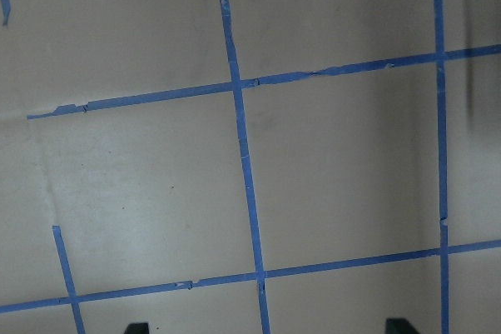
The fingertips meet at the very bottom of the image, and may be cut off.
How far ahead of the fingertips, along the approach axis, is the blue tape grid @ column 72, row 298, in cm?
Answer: 33.5 cm
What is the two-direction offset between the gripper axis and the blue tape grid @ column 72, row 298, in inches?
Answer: left: 9.0 in, down: 4.8 in
